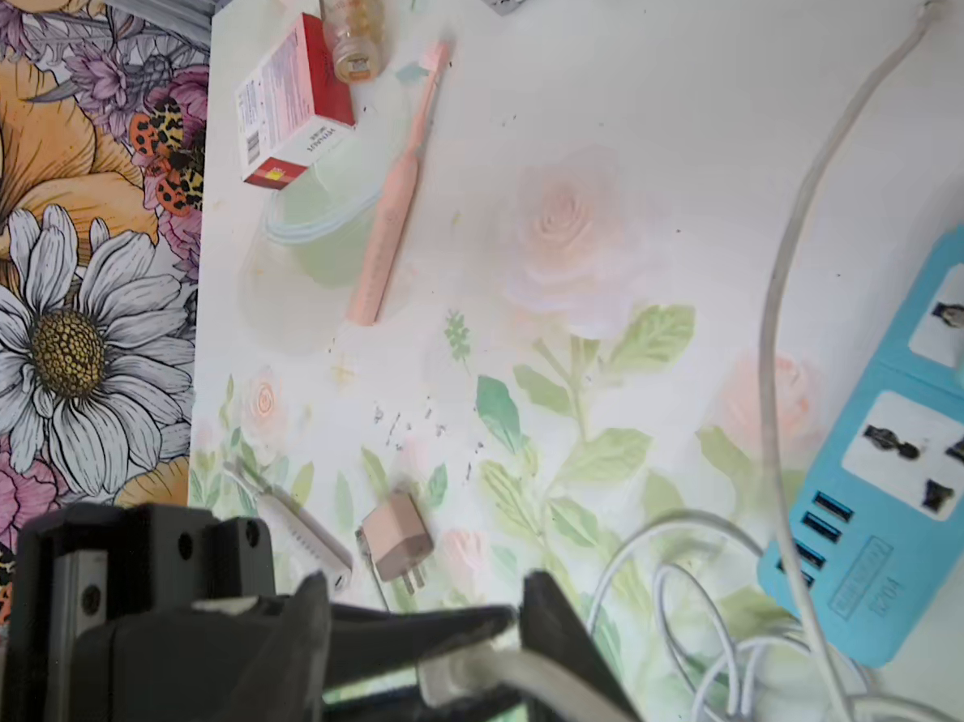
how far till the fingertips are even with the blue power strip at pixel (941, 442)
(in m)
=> 0.097 metres forward.
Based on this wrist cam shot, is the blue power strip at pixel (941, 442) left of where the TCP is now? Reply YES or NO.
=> NO
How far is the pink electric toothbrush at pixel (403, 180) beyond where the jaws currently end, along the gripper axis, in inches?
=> Around 14.4 inches to go.
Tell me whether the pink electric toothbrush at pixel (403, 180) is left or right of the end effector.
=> Left, as far as I can tell.
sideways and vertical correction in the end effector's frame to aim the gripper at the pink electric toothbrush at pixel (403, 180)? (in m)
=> You'd move 0.021 metres left and 0.039 metres down.
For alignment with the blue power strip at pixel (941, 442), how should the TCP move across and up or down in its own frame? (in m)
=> Move 0.193 metres right and 0.052 metres down.
